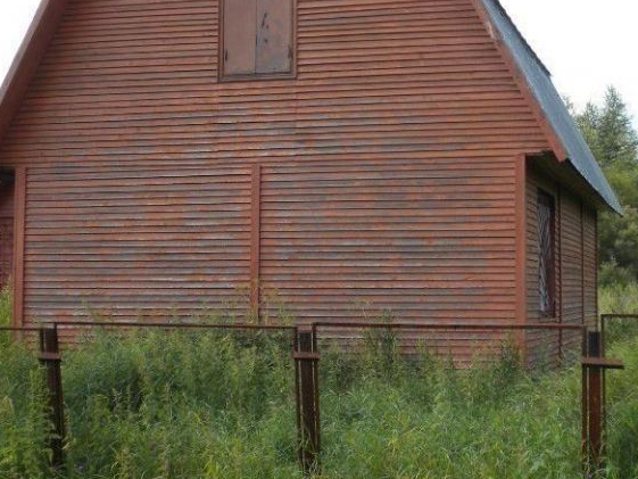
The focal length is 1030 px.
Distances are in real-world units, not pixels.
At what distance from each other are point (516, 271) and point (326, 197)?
2.33 metres

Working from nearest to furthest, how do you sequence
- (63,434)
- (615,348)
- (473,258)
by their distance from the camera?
(63,434) → (615,348) → (473,258)

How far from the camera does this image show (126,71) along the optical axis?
12524mm

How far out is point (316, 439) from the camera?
6752 mm

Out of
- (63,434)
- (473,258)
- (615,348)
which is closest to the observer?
(63,434)

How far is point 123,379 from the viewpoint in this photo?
28.8 ft

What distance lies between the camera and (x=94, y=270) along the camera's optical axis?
1269 cm

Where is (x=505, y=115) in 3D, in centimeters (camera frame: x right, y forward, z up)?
(204, 1119, 136)

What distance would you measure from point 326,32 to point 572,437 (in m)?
6.74

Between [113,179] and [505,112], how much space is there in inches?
188

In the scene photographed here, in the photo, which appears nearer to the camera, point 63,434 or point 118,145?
point 63,434

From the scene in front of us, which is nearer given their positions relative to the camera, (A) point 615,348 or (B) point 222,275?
(A) point 615,348

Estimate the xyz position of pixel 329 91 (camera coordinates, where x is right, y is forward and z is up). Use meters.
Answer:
(0.12, 11.85, 1.70)

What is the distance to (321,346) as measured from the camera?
37.3 ft

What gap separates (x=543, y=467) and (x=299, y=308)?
599 cm

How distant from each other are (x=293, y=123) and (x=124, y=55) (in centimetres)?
228

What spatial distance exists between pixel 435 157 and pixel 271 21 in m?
2.56

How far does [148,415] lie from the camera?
7869 millimetres

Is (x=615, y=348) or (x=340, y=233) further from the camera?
(x=340, y=233)

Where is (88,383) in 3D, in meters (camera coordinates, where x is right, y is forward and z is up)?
(-1.89, 8.69, -1.18)

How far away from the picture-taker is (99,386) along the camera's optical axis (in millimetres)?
8686

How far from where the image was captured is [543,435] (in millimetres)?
6430

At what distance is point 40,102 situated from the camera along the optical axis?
42.2 ft
